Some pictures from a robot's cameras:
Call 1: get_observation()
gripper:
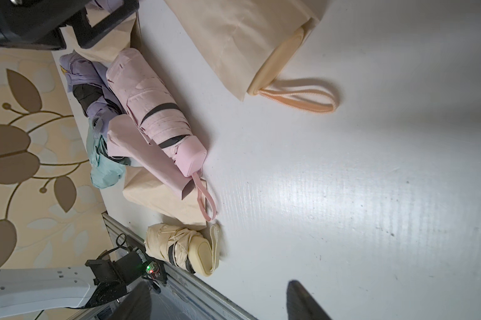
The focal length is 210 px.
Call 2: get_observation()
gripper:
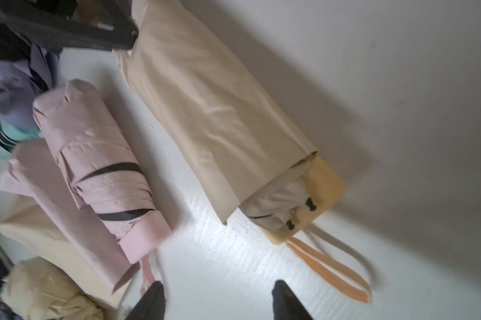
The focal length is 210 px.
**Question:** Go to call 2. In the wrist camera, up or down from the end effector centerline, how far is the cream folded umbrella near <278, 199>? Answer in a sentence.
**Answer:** In tool coordinates, the vertical delta from the gripper's pointing axis to the cream folded umbrella near <278, 199> is 2.8cm up.

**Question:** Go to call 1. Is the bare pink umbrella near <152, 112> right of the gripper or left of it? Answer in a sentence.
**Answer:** Measured against the claw, the bare pink umbrella near <152, 112> lies left.

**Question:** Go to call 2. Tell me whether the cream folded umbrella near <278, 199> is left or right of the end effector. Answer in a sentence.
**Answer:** For alignment with the cream folded umbrella near <278, 199>, the direction of travel is right.

